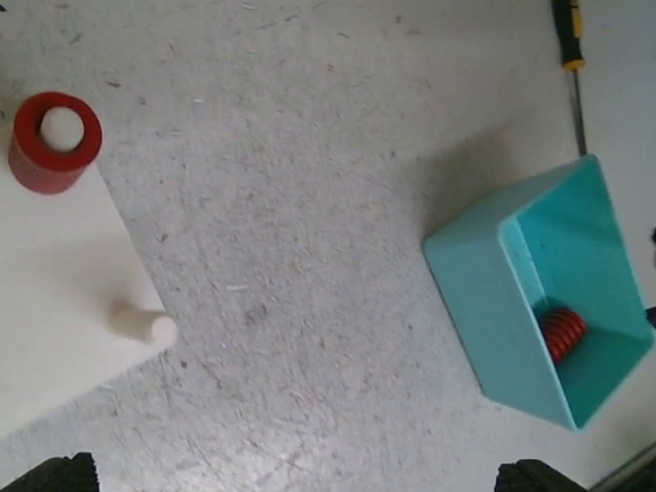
Find the true width of the teal bin near (x=539, y=247).
12.0 centimeters

What's the length of the vector from the tape roll near (x=44, y=169) to the screwdriver near (x=567, y=16)?
41.8 centimeters

